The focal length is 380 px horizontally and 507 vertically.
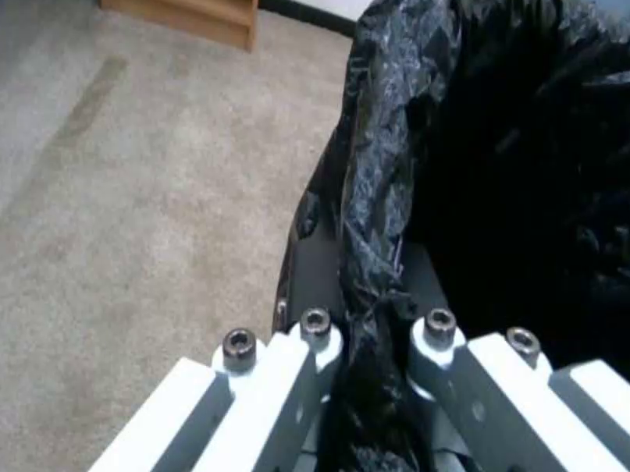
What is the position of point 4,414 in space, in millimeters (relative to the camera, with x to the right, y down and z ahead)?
(-314, 136, 386)

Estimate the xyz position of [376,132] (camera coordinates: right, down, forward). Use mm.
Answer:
(18, -22, 109)

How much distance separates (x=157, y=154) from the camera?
0.70 metres

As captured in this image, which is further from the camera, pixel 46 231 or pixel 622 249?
pixel 46 231

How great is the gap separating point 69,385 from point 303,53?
97.3 cm

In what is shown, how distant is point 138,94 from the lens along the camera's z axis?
0.80 m

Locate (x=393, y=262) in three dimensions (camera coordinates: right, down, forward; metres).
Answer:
(0.021, 0.005, 0.103)

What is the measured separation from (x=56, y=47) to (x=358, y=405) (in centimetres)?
98.4

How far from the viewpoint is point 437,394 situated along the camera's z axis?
3.34 inches

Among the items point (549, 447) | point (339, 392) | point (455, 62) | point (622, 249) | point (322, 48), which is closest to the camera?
point (549, 447)

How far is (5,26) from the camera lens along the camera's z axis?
80.9cm

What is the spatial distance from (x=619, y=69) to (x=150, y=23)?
1085 mm

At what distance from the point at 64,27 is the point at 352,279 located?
3.434ft

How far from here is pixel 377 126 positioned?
0.360 feet

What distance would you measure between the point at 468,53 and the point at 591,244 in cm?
11.9

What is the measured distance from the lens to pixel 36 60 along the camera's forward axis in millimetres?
769

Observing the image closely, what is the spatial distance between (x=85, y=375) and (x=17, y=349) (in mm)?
78

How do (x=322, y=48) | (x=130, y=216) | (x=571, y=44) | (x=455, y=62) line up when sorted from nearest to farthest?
(x=455, y=62) → (x=571, y=44) → (x=130, y=216) → (x=322, y=48)

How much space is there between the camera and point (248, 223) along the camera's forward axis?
657mm

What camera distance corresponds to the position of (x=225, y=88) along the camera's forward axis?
920 millimetres

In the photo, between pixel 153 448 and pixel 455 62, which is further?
pixel 455 62

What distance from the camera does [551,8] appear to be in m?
0.15

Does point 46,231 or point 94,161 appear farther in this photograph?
point 94,161
